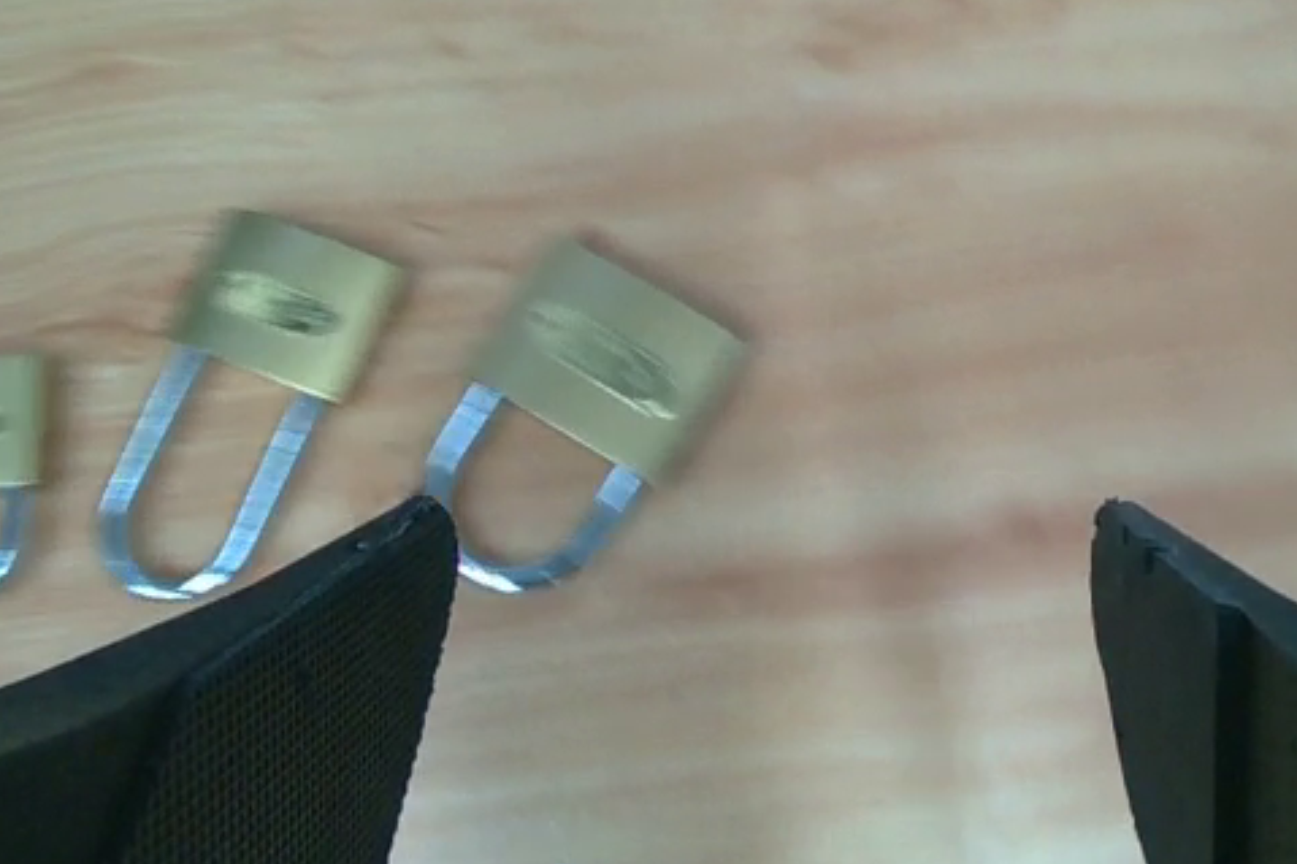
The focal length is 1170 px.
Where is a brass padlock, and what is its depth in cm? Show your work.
Position in the image: (605, 353)
Edges: (473, 368), (643, 485)
Size in the image = sqrt((643 - 473)^2 + (485 - 368)^2) = 206 px
Physical size: about 6.0 cm
Depth = focal length * physical size / size in the image = 1170 * 6.0 / 206 = 34.1 cm
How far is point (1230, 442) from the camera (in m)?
0.348
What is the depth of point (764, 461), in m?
0.346
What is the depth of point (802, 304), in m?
0.358
